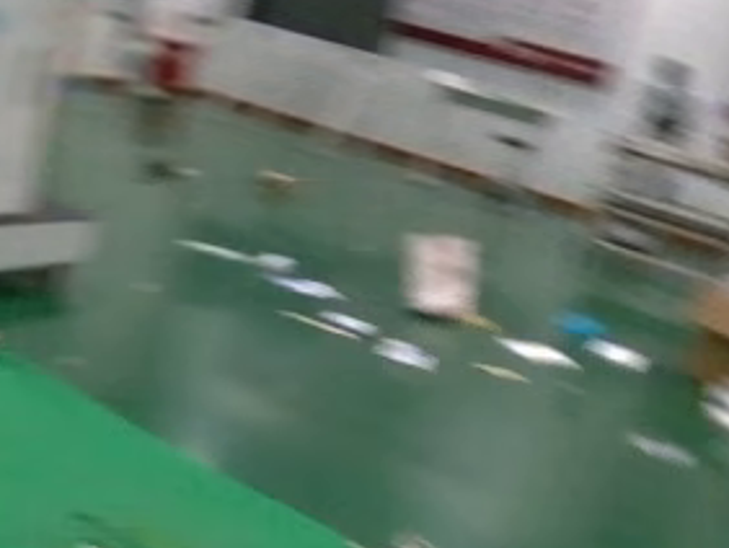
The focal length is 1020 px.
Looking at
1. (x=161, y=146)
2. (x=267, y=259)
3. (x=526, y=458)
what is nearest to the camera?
(x=526, y=458)

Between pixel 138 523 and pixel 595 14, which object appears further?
pixel 595 14

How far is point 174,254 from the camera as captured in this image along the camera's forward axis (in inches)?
165.68

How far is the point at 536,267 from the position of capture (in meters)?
5.40

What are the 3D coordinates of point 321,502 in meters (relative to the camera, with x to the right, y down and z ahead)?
(-0.107, 0.579, 2.552)

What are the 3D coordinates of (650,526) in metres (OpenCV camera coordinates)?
(0.811, 0.716, 2.841)

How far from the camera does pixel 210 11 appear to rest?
25.964ft

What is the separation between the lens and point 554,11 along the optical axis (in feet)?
22.52

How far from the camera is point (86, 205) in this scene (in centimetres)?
461.1

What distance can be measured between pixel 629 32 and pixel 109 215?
12.513 feet

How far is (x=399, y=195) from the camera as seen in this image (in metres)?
6.36

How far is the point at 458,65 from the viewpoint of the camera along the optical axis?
720.3cm

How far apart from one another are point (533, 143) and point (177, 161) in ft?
8.30

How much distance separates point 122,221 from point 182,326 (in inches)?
47.00

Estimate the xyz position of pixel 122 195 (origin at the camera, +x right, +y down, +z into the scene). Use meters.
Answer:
(-1.167, -0.379, 4.932)

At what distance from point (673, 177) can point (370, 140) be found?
226.9 cm

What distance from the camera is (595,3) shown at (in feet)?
22.14

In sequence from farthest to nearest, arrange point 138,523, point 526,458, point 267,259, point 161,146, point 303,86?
point 303,86, point 161,146, point 267,259, point 526,458, point 138,523

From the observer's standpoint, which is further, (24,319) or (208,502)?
(24,319)

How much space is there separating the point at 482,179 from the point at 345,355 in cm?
384.2

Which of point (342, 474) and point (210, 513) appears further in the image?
point (342, 474)

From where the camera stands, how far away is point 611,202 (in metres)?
6.43

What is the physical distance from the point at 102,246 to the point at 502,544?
2240 millimetres
